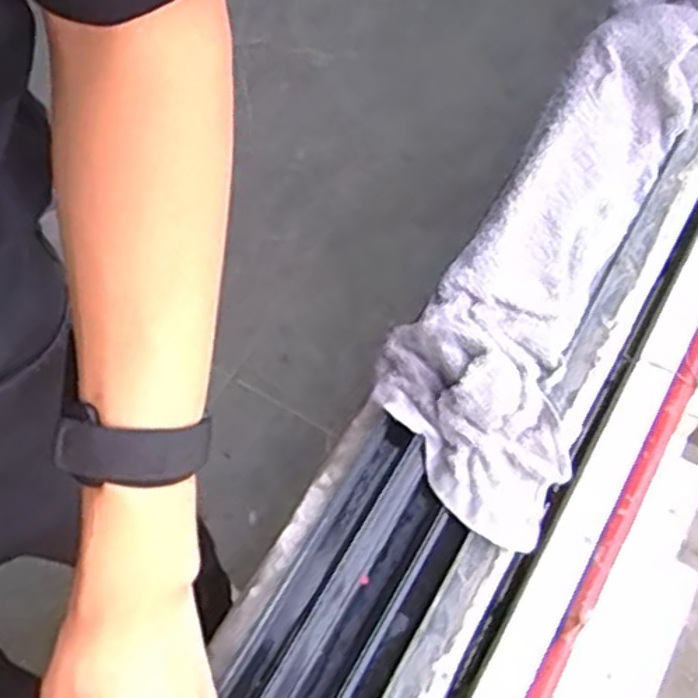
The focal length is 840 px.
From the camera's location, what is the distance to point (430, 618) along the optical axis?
1.636ft

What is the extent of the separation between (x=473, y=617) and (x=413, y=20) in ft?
4.848

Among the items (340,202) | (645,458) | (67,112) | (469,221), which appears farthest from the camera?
(340,202)

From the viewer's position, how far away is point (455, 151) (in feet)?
5.067

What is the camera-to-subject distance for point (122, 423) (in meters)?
0.343

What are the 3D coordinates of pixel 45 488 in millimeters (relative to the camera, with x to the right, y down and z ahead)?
(-184, 85, 517)

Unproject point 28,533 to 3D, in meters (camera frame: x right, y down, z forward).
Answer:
(-0.203, 0.117, 0.541)

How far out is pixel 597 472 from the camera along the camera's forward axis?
0.548 meters

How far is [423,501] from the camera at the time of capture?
0.515 meters

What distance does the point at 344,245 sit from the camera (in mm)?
1581

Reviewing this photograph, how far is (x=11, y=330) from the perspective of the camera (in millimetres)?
405

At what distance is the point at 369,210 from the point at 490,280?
3.539ft

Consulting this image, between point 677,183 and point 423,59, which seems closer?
point 677,183

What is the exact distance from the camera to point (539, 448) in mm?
517

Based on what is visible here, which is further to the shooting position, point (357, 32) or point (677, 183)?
point (357, 32)

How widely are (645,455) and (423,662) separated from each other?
0.199m

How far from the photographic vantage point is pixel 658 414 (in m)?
0.567

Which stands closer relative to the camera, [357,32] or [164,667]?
[164,667]

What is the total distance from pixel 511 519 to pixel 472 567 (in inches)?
1.47

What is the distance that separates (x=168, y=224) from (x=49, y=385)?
162mm

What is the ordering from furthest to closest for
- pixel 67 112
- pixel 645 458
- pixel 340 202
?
pixel 340 202, pixel 645 458, pixel 67 112

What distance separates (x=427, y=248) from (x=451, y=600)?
105.8cm

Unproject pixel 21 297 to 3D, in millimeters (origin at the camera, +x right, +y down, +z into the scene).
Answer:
(-159, -25, 411)
